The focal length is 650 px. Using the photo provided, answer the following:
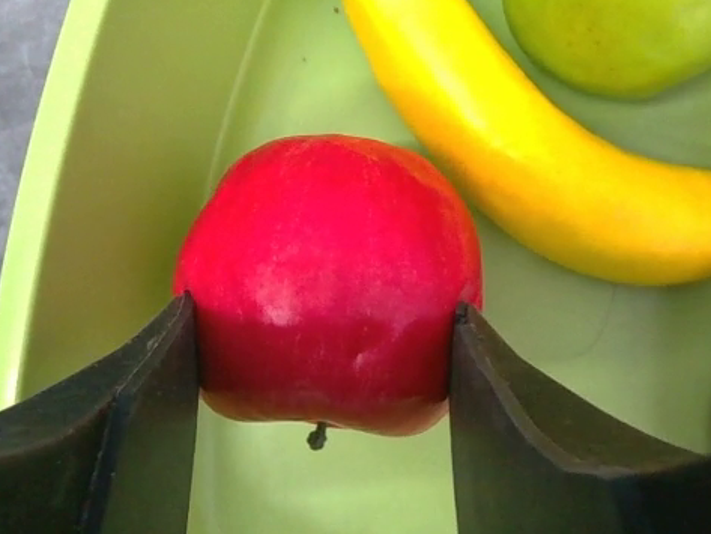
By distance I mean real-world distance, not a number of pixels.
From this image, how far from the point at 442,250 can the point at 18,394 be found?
89mm

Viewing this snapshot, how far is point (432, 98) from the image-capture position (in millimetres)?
171

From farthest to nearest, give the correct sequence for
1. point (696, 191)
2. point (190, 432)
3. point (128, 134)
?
point (696, 191), point (128, 134), point (190, 432)

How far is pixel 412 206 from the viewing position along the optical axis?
13.3cm

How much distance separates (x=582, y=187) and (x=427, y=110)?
0.148 feet

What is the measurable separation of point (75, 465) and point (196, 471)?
0.132m

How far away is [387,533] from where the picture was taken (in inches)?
7.94

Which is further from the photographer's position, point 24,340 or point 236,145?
point 236,145

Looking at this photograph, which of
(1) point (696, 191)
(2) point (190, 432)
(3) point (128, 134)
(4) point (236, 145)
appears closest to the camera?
(2) point (190, 432)

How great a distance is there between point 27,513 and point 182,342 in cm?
5.8

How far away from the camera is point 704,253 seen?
0.173 metres

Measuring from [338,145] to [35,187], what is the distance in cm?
6.3

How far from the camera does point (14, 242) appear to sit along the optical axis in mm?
132

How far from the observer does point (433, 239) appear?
132 mm

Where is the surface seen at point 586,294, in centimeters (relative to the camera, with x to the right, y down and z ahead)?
(7.1, 0.8, 20.1)

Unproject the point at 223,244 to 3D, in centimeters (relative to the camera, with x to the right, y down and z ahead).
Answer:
(-2.6, -0.5, 13.0)

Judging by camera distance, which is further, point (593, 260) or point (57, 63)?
point (593, 260)

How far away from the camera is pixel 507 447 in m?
0.084

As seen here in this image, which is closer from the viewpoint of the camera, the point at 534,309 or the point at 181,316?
the point at 181,316

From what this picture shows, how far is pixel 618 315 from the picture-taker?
0.200m

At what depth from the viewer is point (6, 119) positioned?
215 millimetres

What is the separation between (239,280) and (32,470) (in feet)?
0.216

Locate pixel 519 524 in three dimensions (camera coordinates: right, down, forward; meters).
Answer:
(0.019, 0.030, 0.078)
